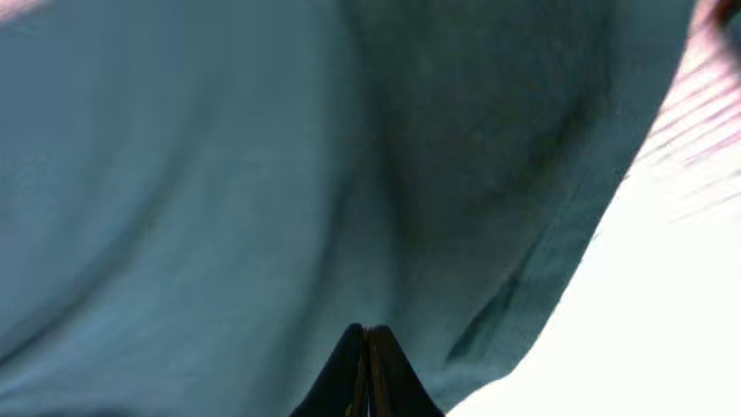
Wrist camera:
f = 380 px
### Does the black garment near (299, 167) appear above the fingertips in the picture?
yes

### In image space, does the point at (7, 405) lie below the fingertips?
yes

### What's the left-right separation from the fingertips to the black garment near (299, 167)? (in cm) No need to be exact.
left 3 centimeters

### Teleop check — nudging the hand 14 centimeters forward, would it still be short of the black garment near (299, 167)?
no

